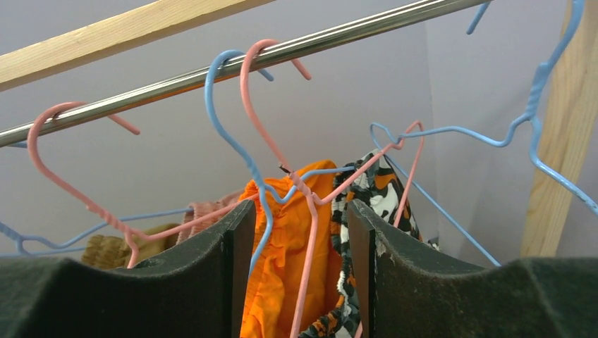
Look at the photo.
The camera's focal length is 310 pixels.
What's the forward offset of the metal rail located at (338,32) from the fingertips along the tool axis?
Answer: 66 mm or so.
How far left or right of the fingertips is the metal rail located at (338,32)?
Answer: Should be 18 mm to the right.
